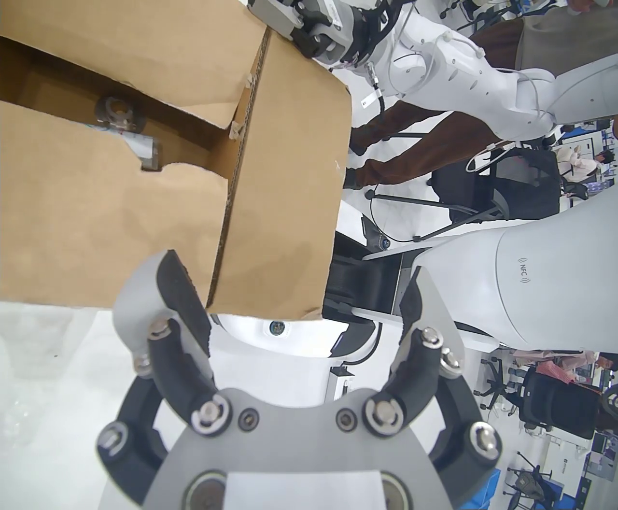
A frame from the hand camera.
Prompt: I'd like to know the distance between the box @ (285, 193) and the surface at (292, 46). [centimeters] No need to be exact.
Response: 17 centimeters

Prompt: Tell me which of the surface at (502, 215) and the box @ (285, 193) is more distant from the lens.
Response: the surface at (502, 215)

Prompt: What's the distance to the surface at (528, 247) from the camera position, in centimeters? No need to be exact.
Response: 34 centimeters

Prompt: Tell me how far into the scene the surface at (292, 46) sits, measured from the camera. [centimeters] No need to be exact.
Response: 24 centimeters

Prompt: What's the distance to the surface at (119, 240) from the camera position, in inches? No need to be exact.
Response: 6 inches

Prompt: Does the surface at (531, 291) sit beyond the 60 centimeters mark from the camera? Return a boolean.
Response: false

